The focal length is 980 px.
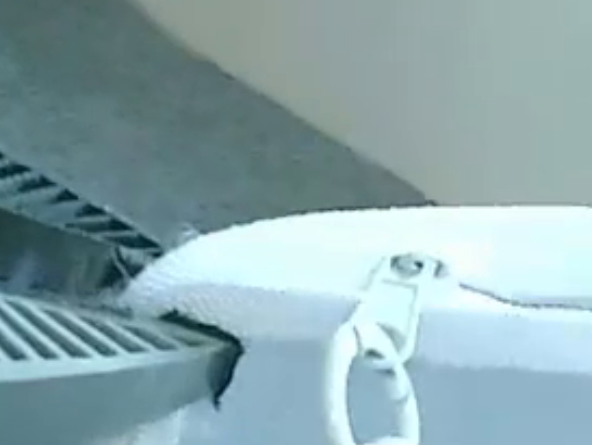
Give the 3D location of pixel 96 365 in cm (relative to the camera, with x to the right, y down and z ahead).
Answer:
(-2.5, 1.9, 13.0)

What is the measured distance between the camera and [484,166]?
59.2 centimetres

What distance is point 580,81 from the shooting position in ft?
1.753

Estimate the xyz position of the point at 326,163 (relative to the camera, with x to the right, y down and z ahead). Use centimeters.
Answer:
(2.0, -3.7, 63.5)

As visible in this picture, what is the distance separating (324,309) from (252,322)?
0.012 metres

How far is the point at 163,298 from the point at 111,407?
2.2 cm

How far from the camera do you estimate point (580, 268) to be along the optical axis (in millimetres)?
169

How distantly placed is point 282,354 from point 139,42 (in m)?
0.586

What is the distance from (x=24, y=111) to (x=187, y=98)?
10.6 cm

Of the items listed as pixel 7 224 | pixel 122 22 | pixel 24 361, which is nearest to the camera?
pixel 24 361

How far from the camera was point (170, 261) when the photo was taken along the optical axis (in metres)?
0.155

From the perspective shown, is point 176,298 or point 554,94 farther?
point 554,94

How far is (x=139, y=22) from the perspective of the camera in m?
0.752

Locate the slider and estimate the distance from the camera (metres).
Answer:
(406, 274), 0.158 metres

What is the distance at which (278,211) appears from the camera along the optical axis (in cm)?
57.0

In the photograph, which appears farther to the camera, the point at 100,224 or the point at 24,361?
the point at 100,224

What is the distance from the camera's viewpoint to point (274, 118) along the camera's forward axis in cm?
67.3

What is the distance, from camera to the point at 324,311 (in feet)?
0.514
